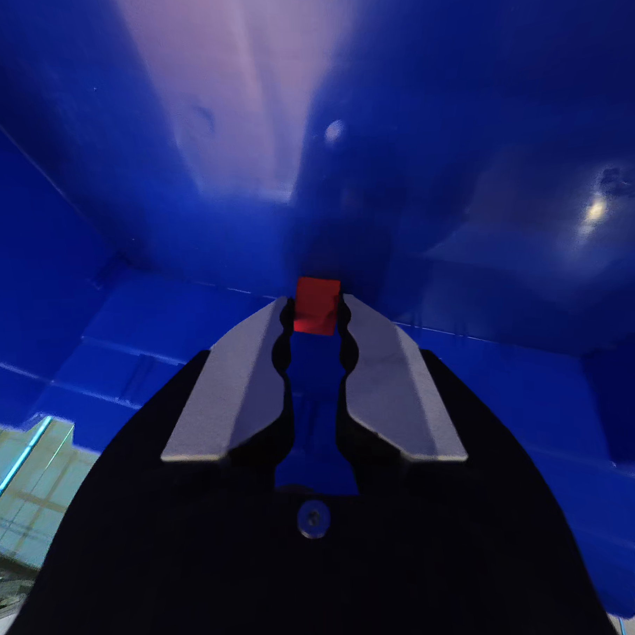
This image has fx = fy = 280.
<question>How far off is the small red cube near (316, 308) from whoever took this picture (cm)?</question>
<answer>13</answer>
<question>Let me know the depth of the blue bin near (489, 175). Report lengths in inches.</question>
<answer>3</answer>
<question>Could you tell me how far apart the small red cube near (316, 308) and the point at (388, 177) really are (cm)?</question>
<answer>6</answer>
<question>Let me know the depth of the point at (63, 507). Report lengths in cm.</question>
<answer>417</answer>
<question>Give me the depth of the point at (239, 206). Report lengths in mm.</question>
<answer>115</answer>
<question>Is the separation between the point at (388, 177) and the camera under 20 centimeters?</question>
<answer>Yes</answer>
